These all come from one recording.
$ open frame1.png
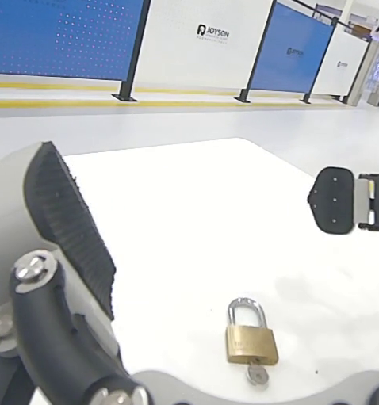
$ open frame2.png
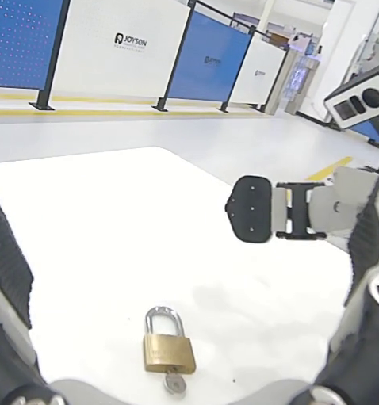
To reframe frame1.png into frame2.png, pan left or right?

right

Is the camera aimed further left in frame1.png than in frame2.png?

yes

